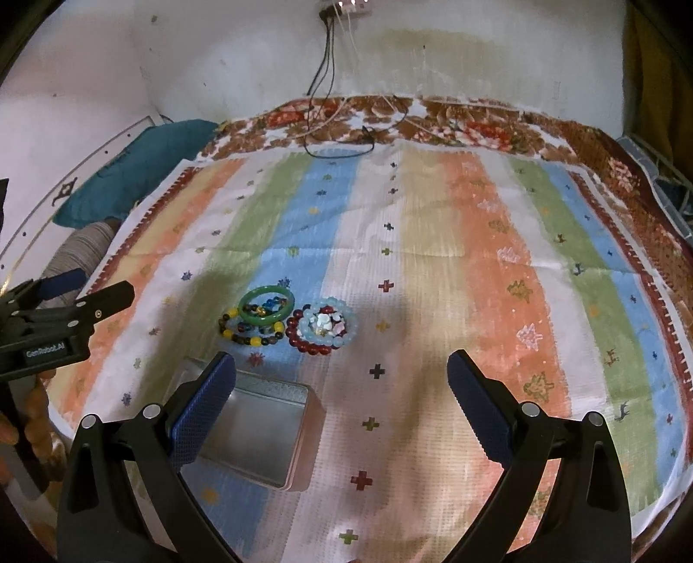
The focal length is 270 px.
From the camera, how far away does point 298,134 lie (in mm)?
736

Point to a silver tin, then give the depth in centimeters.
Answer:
(260, 438), 23.0 centimeters

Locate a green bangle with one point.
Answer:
(267, 310)

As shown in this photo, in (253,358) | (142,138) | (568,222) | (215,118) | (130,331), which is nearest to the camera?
(253,358)

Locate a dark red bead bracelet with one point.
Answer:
(314, 342)

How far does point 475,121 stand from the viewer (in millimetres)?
641

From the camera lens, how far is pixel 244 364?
29.0 centimetres

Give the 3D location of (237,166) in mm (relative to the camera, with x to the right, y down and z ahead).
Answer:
(-309, -333, 665)

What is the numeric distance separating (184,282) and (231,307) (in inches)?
4.85

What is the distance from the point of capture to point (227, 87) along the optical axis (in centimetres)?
78.7

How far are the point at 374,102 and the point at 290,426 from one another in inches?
36.68

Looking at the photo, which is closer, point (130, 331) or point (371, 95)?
point (130, 331)

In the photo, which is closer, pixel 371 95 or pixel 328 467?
pixel 328 467

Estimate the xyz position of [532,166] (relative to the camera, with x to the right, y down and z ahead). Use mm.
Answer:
(492, -308, 525)

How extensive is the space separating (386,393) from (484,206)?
0.380 metres

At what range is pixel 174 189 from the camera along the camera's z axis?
66.2 centimetres

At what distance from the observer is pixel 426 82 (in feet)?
2.280

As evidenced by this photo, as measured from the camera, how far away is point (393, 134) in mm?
663

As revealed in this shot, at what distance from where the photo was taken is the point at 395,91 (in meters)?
0.746

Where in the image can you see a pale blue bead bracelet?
(331,325)

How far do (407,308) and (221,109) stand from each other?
1.122 meters
